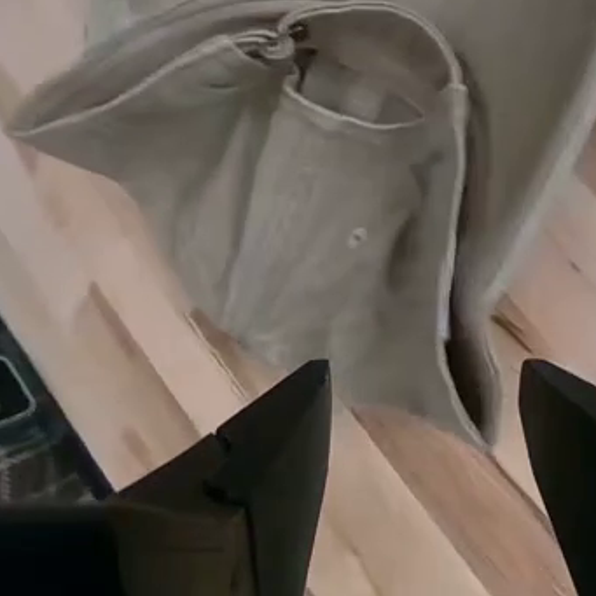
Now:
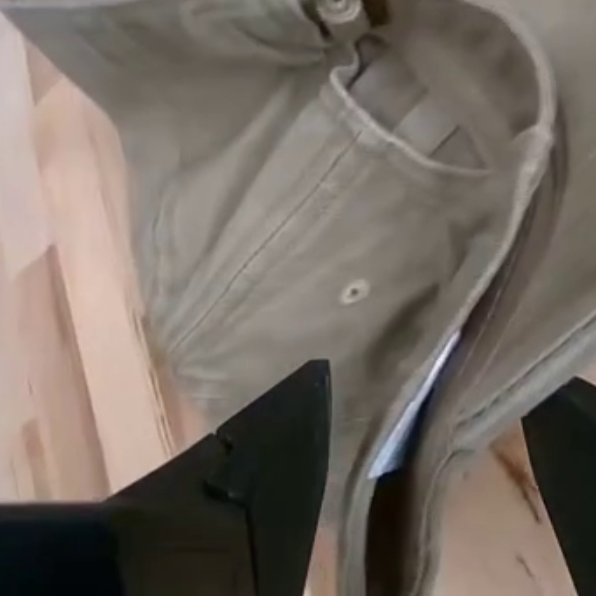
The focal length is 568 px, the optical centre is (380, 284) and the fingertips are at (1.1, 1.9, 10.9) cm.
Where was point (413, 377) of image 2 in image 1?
[442, 274]
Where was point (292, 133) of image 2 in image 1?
[271, 139]
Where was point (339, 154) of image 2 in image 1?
[311, 142]
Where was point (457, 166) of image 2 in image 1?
[400, 123]
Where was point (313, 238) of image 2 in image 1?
[313, 210]
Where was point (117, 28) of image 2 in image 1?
[116, 121]
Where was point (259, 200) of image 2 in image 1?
[265, 195]
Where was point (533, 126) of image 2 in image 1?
[450, 83]
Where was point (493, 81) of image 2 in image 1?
[408, 57]
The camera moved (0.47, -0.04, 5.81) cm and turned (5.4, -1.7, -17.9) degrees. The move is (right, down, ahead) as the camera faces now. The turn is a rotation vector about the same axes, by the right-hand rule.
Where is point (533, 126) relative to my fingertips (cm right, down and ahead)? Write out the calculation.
Match in image 1: (450, 83)
Lens distortion: small
Corrected for the turn = (450, 83) rotated by (-5.4, 1.7, 17.9) degrees = (514, 173)
Parallax in y = 173 - 126 = 47 px
Pixels from centre = 173 - 284 = -111 px
Depth = (focal length * move down - pixels from centre * move ahead) / parallax = (568 * (-0.04) - (-111) * 5.81) / 47 = (-22.72 - (-644.91)) / 47 = 622.19 / 47 = 13.2 cm
Right of the camera = (x - centre x) * depth / focal length = (533 - 380) * 13.2 / 568 = 3.6 cm
Down from the camera = (y - centre y) * depth / focal length = (126 - 284) * 13.2 / 568 = -3.7 cm
From the fingertips = (right, down, depth) - fingertips = (3.6, -3.7, 13.2) - (1.1, 1.9, 10.9) = (2.5, -5.6, 2.3) cm
Between the fingers? no
